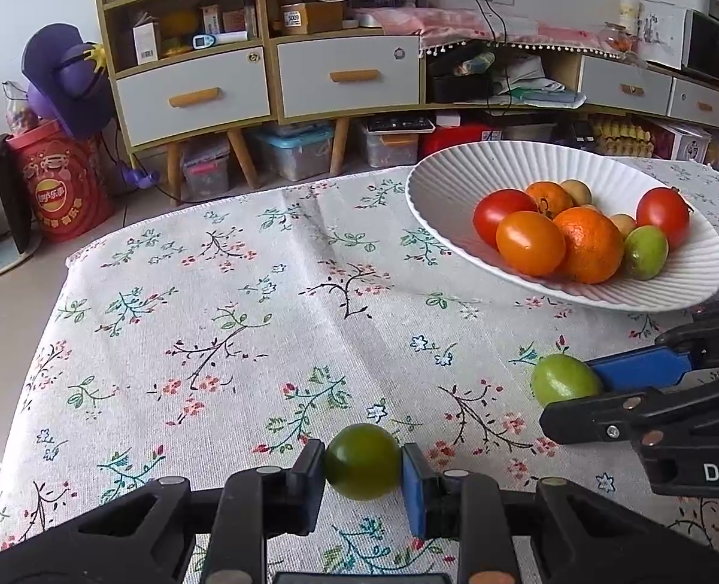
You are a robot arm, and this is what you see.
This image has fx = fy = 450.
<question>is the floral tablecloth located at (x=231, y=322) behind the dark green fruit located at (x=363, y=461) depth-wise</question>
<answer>Yes</answer>
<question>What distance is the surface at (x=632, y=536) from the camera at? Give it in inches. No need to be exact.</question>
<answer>Estimated at 2 in.</answer>
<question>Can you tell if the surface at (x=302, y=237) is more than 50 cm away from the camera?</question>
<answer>No</answer>
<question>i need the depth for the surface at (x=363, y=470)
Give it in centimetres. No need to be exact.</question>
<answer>The surface at (x=363, y=470) sits about 14 cm away.</answer>
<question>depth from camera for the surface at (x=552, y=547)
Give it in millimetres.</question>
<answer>That's 72 mm.</answer>
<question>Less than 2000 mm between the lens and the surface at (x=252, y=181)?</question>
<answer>Yes</answer>
